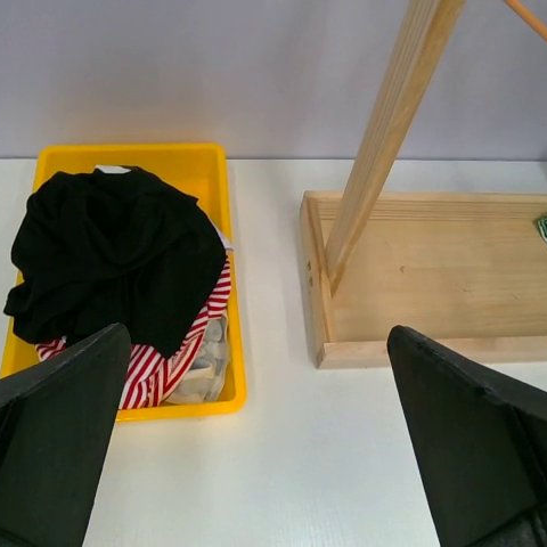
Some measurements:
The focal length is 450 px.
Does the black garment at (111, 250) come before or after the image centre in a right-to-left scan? after
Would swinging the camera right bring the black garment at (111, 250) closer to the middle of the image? no
